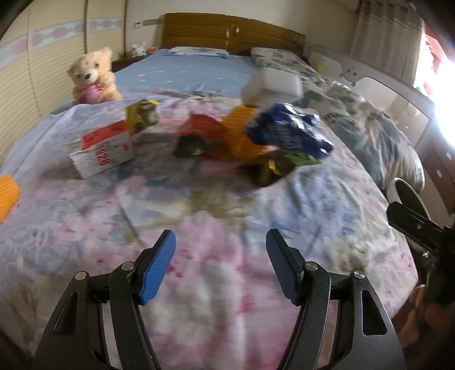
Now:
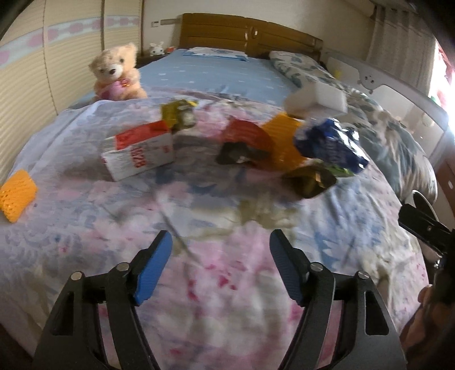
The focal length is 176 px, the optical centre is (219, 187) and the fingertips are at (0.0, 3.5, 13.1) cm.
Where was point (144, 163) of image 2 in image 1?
[108, 161]
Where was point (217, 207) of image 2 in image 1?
[169, 198]
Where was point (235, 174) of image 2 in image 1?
[190, 166]
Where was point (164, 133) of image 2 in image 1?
[122, 131]
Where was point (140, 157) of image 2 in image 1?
[104, 156]
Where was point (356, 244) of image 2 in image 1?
[322, 234]
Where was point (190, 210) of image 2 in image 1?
[145, 202]
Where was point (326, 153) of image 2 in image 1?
[279, 138]
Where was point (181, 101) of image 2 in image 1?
[144, 100]
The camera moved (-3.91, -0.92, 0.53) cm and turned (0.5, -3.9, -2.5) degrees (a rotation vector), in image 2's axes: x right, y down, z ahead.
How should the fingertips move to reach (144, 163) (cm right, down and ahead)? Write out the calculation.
Match in image 1: (108, 161)
Lens distortion: too large to triangulate
Estimated depth ~ 19.7 cm
Right of the camera ~ -9.0 cm
Down from the camera ~ -2.9 cm
From the fingertips = (right, down, depth) - fingertips = (-9.0, -2.9, 19.7) - (0.0, 3.5, 13.1) = (-9.0, -6.4, 6.6) cm
Would the fingertips close on that exact spot? no
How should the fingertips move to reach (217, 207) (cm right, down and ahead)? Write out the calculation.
Match in image 1: (169, 198)
Lens distortion: small
Corrected for the turn = (169, 198) rotated by (-0.5, 3.9, 2.5) degrees = (181, 197)
Shift in x = 181 - 217 = -36 px
Pixels from centre = 181 - 219 = -38 px
Depth = (focal length * move right - pixels from centre * move ahead) / shift = (176 * (-3.91) - (-38) * 0.53) / (-36) = (-688.16 - (-20.14)) / (-36) = -668.02 / (-36) = 18.6 cm
Right of the camera = (x - centre x) * depth / focal length = (217 - 219) * 18.6 / 176 = -0.2 cm
Down from the camera = (y - centre y) * depth / focal length = (207 - 187) * 18.6 / 176 = 2.1 cm
From the fingertips = (right, down, depth) - fingertips = (-0.2, 2.1, 18.6) - (0.0, 3.5, 13.1) = (-0.2, -1.4, 5.5) cm
Would the fingertips close on that exact spot? no
